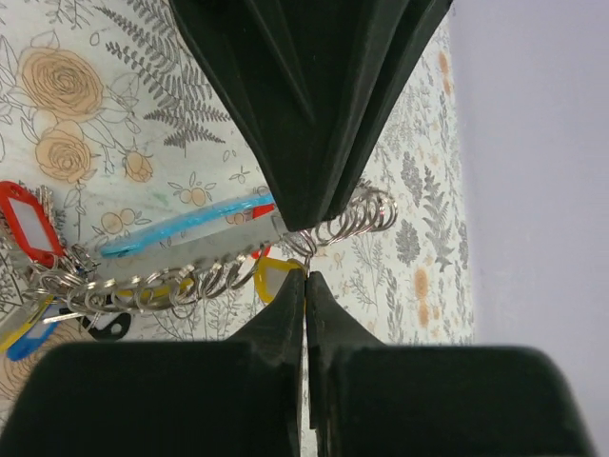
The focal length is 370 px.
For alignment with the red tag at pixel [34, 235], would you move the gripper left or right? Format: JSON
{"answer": "left"}

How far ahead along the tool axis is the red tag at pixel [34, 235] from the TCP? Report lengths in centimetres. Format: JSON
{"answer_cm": 3}

